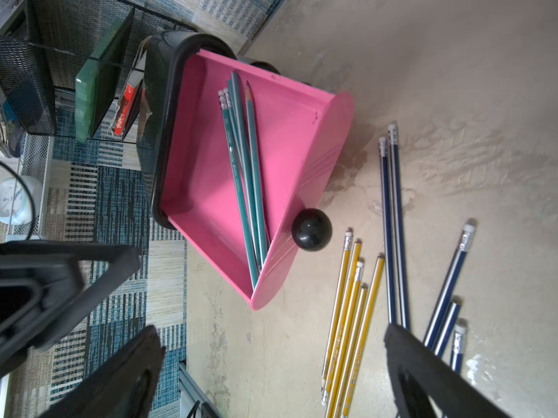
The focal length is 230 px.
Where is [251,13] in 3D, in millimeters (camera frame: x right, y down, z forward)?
(-55, -360, 457)

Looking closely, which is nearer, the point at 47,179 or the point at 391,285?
the point at 391,285

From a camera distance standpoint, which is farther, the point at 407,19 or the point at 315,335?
the point at 315,335

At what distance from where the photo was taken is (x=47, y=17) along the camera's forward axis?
43.3cm

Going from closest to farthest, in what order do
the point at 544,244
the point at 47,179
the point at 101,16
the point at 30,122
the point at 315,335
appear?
the point at 544,244 → the point at 315,335 → the point at 101,16 → the point at 30,122 → the point at 47,179

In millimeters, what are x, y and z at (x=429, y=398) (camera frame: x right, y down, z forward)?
(49, 58, 79)

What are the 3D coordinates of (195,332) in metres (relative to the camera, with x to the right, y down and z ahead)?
(-0.237, 0.324, 0.657)

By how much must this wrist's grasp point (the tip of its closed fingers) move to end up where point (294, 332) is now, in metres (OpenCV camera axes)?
(0.024, 0.115, 0.243)

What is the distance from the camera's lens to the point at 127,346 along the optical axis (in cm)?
7.8

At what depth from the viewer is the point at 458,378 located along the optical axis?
6.9 cm

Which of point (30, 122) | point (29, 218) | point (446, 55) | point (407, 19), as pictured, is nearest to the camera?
point (446, 55)

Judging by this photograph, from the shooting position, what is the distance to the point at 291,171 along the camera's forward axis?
20.8cm

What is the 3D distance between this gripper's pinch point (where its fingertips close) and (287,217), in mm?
88

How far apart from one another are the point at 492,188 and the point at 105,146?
89.0 cm

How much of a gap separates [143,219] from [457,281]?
802mm

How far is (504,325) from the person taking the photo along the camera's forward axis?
171mm

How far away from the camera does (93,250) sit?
0.14 metres

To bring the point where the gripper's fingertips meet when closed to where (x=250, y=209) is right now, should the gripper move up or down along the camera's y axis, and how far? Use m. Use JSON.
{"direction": "up", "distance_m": 0.050}

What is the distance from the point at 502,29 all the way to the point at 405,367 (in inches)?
9.23

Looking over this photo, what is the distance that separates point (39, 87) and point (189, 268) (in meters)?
0.51

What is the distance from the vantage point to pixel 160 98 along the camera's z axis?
23.8 centimetres

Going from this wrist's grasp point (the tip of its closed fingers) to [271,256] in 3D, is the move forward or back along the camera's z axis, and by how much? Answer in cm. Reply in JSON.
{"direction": "forward", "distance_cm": 8.7}

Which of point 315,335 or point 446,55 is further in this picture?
point 315,335

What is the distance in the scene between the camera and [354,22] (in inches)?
11.07

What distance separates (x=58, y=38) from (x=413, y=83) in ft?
2.22

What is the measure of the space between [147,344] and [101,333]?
77.4cm

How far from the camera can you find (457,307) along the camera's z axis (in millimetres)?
190
